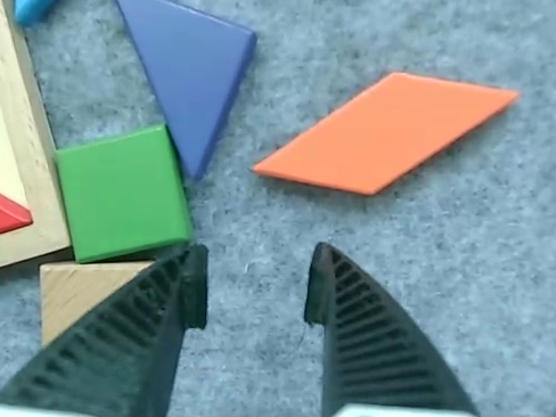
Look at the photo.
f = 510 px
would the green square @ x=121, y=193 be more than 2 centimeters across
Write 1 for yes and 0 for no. 1
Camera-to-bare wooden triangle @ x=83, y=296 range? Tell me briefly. 15.7 centimeters.
